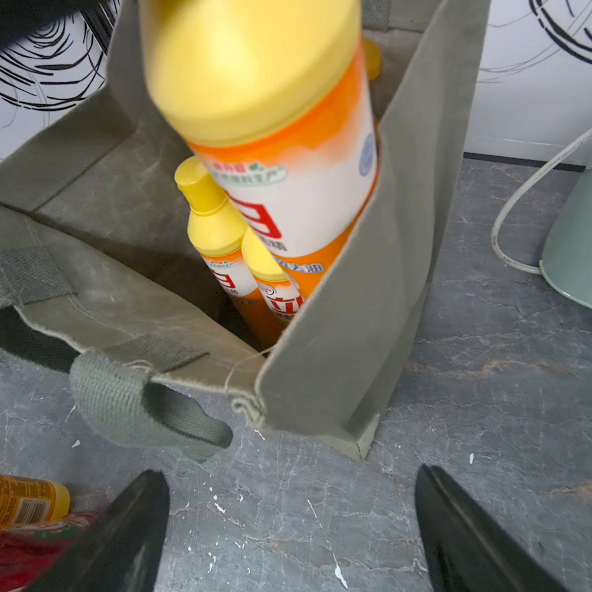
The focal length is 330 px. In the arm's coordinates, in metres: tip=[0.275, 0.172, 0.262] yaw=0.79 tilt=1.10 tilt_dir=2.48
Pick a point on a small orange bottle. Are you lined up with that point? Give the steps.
Small orange bottle: pixel (263, 103)
Spot straight below the gripper: (355, 527)
Offset right in the image ≈ 0.007 m, ignoring height (the point only appears left of the landing spot because of the viewpoint)
Offset up in the image ≈ 0.065 m
Image right, in the arm's axes = (cos(yaw), sin(yaw)) = (cos(0.79), sin(0.79)) = (0.704, 0.710)
Image up, in the arm's axes = (-sin(yaw), cos(yaw)) = (-0.710, 0.704)
Move = offset right * image right + offset up * image up = 0.007 * (0.704, 0.710) + 0.065 * (-0.710, 0.704) = (-0.041, 0.051) m
Target = tip + move = (0.275, 0.172) + (-0.041, 0.051) = (0.234, 0.223) m
Distance to move = sqrt((-0.041)^2 + 0.051^2) = 0.065 m
Lined up (within 0.02 m)? 0.065 >= 0.02, so no
